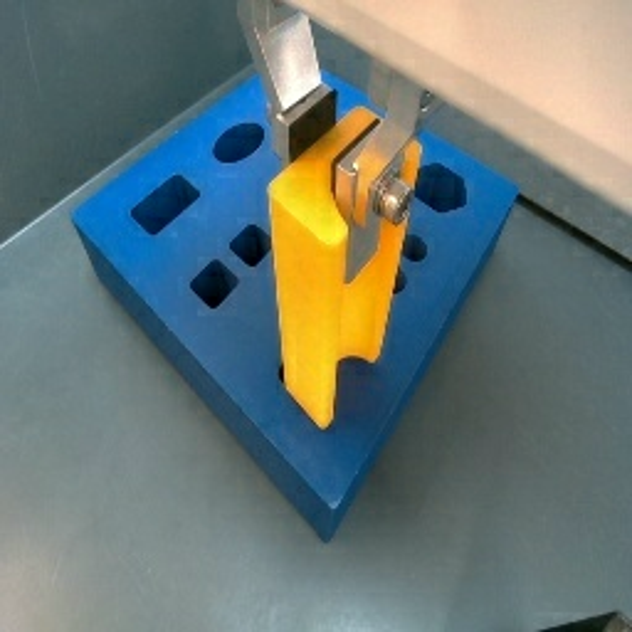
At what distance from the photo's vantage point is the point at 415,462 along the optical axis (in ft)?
0.79

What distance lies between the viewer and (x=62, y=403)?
0.823 feet

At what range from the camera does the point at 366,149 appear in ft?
0.36

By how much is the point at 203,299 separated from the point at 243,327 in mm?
45

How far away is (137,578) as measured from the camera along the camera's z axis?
206mm

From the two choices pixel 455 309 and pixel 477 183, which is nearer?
pixel 455 309

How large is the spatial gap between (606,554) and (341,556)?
0.494ft

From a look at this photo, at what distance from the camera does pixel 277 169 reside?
28.6cm

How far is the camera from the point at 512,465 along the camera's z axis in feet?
0.79

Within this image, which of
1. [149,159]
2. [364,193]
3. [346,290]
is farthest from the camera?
[149,159]

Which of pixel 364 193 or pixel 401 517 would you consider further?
pixel 401 517

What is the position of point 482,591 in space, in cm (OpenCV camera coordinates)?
(9.4, 11.2, 20.7)

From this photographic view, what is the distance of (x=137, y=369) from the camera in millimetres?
264

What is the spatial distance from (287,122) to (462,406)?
0.650 feet

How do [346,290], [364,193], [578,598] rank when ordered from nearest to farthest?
[364,193], [346,290], [578,598]

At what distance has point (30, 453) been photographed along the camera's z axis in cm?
23.5

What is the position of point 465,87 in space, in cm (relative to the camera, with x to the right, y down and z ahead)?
(2.9, -3.2, 7.1)

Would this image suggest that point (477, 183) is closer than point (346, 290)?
No

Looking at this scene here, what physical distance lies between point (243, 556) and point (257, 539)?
0.034 ft

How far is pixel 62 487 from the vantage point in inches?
8.91

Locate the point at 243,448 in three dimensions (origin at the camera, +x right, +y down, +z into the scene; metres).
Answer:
(-0.041, 0.062, 0.241)

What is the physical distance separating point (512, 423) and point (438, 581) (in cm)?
9.5

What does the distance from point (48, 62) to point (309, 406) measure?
30.1cm
